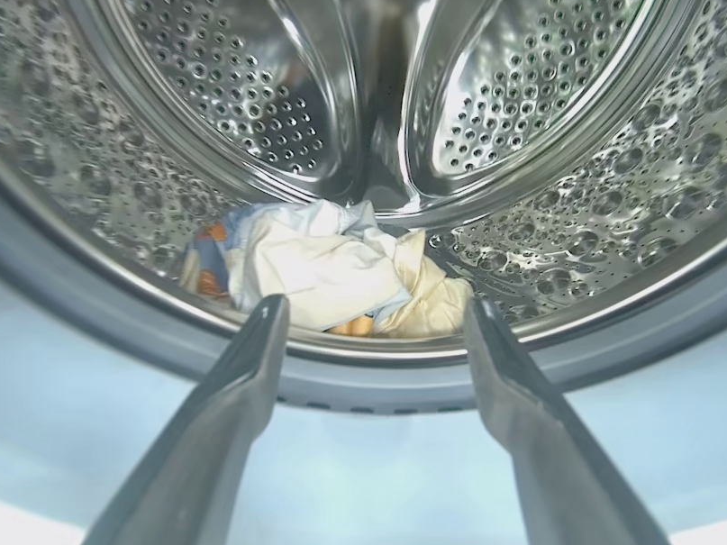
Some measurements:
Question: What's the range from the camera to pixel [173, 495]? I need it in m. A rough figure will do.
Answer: Approximately 0.06 m.

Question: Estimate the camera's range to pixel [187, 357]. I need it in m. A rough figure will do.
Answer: Approximately 0.19 m.

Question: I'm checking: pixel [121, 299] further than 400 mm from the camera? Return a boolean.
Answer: False

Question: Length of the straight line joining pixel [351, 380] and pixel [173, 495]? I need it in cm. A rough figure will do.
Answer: Approximately 14 cm.

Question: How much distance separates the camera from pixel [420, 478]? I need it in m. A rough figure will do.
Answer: Approximately 0.17 m.

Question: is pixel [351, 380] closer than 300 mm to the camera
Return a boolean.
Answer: True

